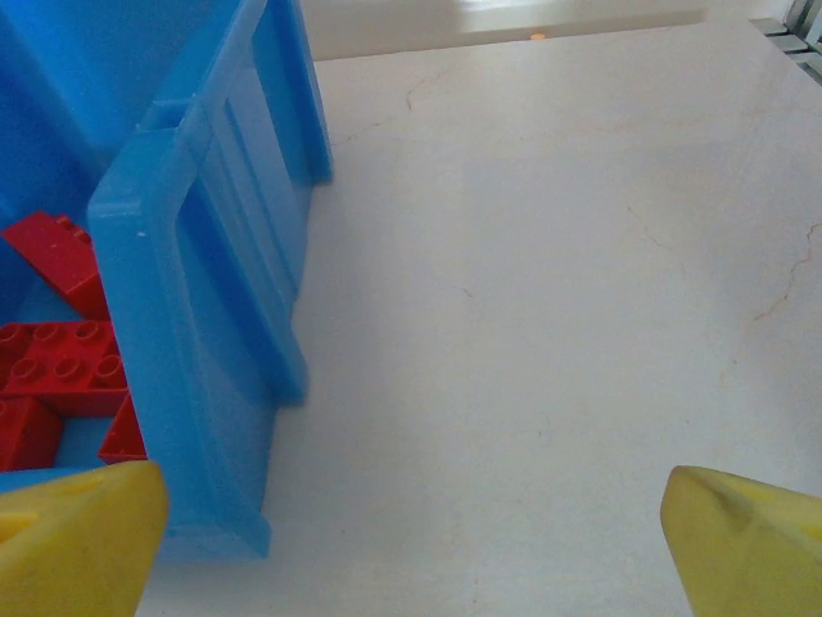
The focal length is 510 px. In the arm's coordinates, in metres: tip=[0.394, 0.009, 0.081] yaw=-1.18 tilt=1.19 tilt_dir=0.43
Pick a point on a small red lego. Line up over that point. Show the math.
Small red lego: pixel (55, 247)
Spot straight below the gripper: (434, 580)
Gap right in the image ≈ -0.153 m
Gap up in the image ≈ 0.118 m
Image right, in the arm's axes = (cos(yaw), sin(yaw)) = (cos(-1.18), sin(-1.18)) = (0.381, -0.925)
Image up, in the arm's axes = (-sin(yaw), cos(yaw)) = (0.925, 0.381)
Move = gap right × image right + gap up × image up = -0.153 × (0.381, -0.925) + 0.118 × (0.925, 0.381) = (0.051, 0.186) m
Target = tip + move = (0.394, 0.009) + (0.051, 0.186) = (0.445, 0.195) m
Distance to move = √(0.051² + 0.186²) = 0.193 m
Lined up before the move (within 0.02 m)? 0.193 ≥ 0.02, so no
